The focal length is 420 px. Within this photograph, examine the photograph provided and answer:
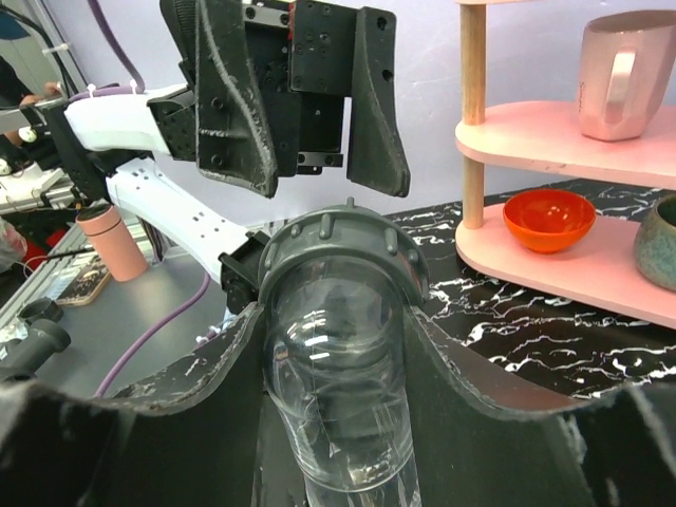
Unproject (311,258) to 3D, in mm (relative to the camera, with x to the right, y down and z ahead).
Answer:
(-10, 0, 137)

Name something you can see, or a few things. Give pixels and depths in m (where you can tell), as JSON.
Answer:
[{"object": "dark grey ribbed nut", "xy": [343, 248], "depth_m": 0.135}, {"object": "clear elbow pipe", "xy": [340, 402]}, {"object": "orange bowl", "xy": [547, 220], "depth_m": 0.570}]

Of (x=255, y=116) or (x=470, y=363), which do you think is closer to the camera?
(x=470, y=363)

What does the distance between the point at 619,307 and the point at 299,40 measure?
0.462 metres

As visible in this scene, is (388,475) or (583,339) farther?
(583,339)

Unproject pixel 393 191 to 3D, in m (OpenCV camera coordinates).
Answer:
(0.026, -0.033, 0.208)

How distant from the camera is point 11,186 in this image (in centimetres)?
114.7

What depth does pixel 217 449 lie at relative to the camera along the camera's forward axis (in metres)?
0.076

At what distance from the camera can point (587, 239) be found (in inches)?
22.52

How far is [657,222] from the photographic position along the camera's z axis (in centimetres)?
45.1

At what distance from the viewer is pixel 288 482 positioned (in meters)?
0.408

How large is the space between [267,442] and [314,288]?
369mm

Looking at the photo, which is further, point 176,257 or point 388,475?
point 176,257

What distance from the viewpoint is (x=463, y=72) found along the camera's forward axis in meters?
0.514

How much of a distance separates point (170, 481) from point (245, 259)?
1.401ft

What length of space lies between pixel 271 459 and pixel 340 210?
0.371m

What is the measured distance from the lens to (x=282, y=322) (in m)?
0.139

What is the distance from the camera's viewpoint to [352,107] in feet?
0.807
